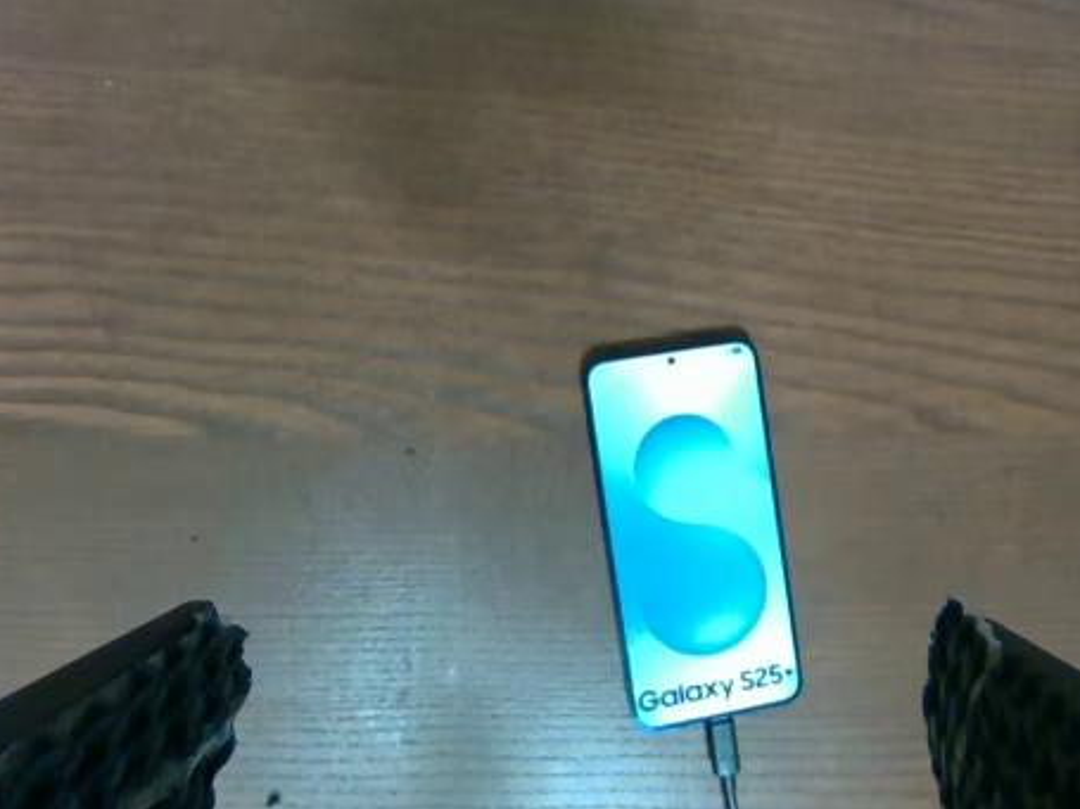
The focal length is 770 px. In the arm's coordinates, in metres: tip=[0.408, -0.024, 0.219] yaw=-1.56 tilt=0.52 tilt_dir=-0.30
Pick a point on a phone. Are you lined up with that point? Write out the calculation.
Phone: pixel (672, 387)
Spot straight below the gripper: (496, 485)
Offset right in the picture ≈ 0.071 m
Offset up in the picture ≈ 0.040 m
Picture right, in the arm's axes = (cos(yaw), sin(yaw)) = (cos(-1.56), sin(-1.56)) = (0.011, -1.000)
Picture up, in the arm's axes = (-sin(yaw), cos(yaw)) = (1.000, 0.011)
Move = offset right × picture right + offset up × picture up = 0.071 × (0.011, -1.000) + 0.040 × (1.000, 0.011) = (0.041, -0.071) m
Target = tip + move = (0.408, -0.024) + (0.041, -0.071) = (0.449, -0.095) m
Distance to move = √(0.041² + (-0.071)²) = 0.082 m
Lined up (within 0.02 m)? 0.082 ≥ 0.02, so no
